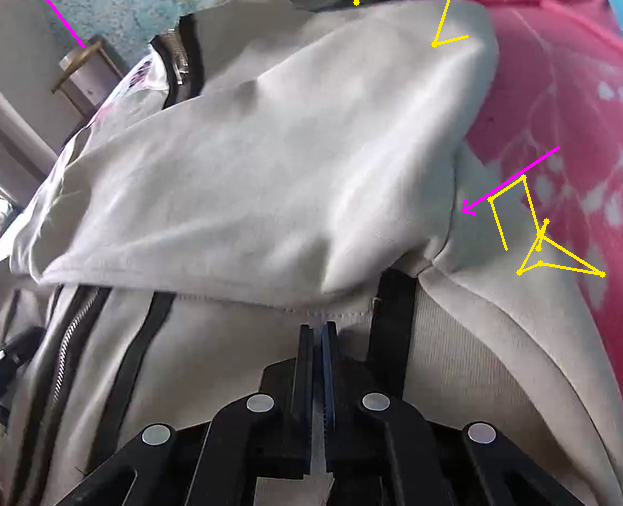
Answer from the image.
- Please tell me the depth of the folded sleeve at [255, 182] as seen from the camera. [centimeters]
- Its depth is about 16.9 cm.
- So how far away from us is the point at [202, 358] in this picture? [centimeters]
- 12.0 cm.
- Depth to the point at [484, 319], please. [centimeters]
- Close to 8.9 cm.
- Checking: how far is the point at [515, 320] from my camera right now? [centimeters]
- It's about 8.2 cm away.
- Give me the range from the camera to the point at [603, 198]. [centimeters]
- I'd say 9.7 cm.
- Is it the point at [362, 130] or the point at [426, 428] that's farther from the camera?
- The point at [362, 130].
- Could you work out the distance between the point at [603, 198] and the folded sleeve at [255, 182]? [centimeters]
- Around 16.4 cm.
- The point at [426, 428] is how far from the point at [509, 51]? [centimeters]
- roughly 23.6 cm
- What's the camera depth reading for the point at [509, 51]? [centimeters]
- About 17.1 cm.
